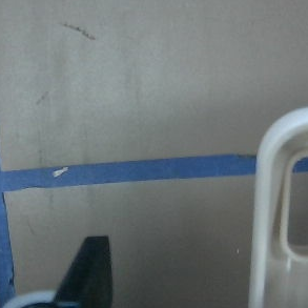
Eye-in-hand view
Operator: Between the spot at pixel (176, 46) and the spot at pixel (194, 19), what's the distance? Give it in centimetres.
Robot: It comes to 1.5 cm.
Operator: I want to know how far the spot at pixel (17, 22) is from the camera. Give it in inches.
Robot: 9.5 in, roughly.
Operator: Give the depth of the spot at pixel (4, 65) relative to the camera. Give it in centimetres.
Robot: It's 24.2 cm away.
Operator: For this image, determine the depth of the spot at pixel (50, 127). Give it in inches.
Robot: Approximately 9.4 in.
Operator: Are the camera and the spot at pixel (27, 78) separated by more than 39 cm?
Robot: nope
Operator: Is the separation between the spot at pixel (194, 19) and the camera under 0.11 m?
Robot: nope
